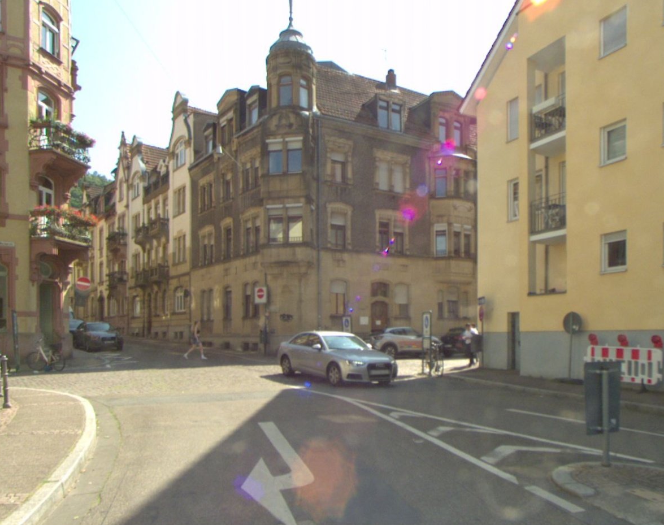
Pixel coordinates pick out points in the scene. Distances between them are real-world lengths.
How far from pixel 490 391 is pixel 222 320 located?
20.2m

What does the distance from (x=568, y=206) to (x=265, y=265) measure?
48.5 feet

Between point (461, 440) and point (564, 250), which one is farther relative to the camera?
point (564, 250)

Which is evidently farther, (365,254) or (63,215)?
(365,254)

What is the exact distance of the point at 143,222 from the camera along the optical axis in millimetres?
43157

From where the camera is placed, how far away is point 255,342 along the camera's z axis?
88.9 feet

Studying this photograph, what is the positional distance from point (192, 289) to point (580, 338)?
86.2ft

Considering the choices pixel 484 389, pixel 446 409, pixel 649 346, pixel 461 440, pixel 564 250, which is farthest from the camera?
pixel 564 250

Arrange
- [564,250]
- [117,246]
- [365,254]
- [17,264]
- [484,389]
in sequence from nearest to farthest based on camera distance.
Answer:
[484,389]
[564,250]
[17,264]
[365,254]
[117,246]

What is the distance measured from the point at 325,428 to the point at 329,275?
17.7 metres

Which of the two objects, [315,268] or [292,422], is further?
[315,268]

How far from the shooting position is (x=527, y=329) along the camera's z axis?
15.3 meters

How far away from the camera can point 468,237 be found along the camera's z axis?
30.5 m

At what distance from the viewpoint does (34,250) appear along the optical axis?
2015 cm

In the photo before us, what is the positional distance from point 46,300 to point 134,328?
2334cm

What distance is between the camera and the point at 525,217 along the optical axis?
15.7 m

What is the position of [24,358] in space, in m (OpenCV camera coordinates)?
(-11.73, 3.69, 19.36)

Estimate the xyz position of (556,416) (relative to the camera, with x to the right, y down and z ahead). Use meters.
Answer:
(4.40, 3.00, 9.72)

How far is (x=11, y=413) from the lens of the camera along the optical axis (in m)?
8.94

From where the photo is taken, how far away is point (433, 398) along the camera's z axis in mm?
11983

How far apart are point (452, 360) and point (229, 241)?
1512 cm

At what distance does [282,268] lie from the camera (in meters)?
25.2

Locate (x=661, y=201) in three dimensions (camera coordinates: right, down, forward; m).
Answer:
(7.58, -1.35, 12.11)
